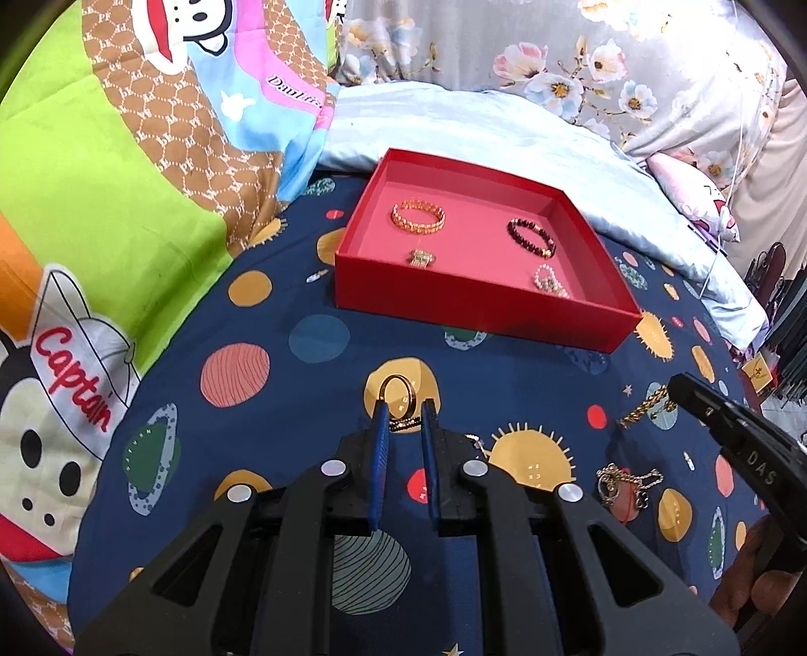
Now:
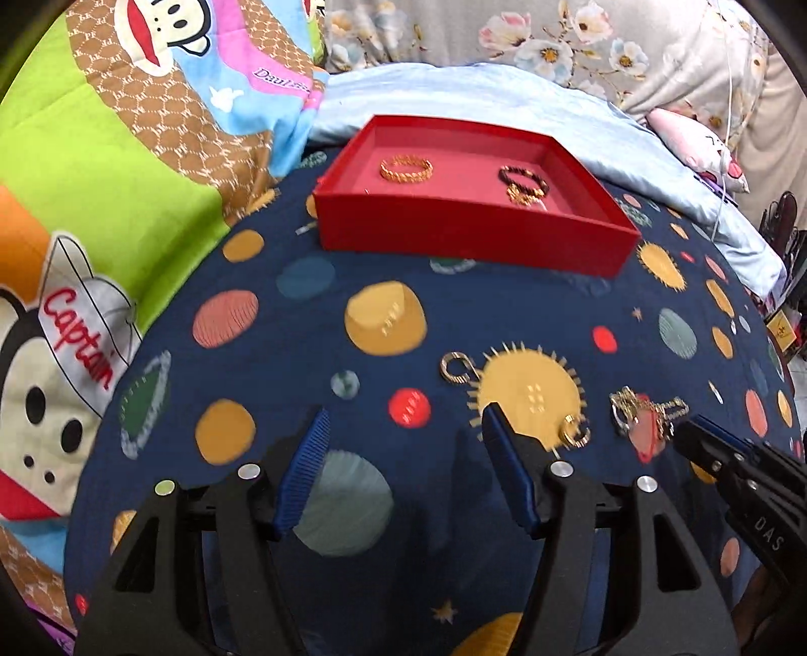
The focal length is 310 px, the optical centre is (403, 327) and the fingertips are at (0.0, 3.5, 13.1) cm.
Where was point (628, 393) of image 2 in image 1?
[612, 469]
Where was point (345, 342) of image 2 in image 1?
[363, 418]
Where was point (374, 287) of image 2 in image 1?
[392, 362]
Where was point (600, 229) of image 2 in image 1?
[606, 312]
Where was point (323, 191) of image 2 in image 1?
[343, 251]
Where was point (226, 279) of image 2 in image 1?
[233, 327]
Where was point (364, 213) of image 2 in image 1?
[382, 279]
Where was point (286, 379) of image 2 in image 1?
[306, 452]
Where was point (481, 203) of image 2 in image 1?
[498, 284]
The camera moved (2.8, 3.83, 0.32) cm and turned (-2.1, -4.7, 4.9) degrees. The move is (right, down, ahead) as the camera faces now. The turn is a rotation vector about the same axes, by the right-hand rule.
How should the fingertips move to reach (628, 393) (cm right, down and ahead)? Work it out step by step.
Same point in image 1: (612, 469)
Lens distortion: too large to triangulate
Depth ~ 15.3 cm
Right of the camera ~ 13.9 cm
Down from the camera ~ 4.1 cm
From the fingertips = (right, down, depth) - fingertips = (13.9, 4.1, 15.3) - (0.0, 3.5, 13.1) = (13.9, 0.6, 2.2) cm
If I closed now, would that point be between the fingertips? no
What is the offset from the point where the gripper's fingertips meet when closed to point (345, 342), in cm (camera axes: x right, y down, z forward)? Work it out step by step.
Same point in image 1: (363, 418)
Lens distortion: small
Without the rotation = (363, 418) rotated by (2.1, 4.7, -4.9) degrees = (396, 407)
Parallax in y = 407 - 342 = 65 px
Pixels from centre = 407 - 327 = 80 px
Depth = (focal length * move down - pixels from centre * move ahead) / parallax = (310 * 3.83 - 80 * 0.32) / 65 = (1187.3 - 25.6) / 65 = 1161.7 / 65 = 17.9 cm
Right of the camera = (x - centre x) * depth / focal length = (345 - 403) * 17.9 / 310 = -3.3 cm
Down from the camera = (y - centre y) * depth / focal length = (342 - 327) * 17.9 / 310 = 0.9 cm
From the fingertips = (right, down, depth) - fingertips = (-3.3, 0.9, 17.9) - (0.0, 3.5, 13.1) = (-3.3, -2.6, 4.8) cm
If I closed now, would that point be between the fingertips? no
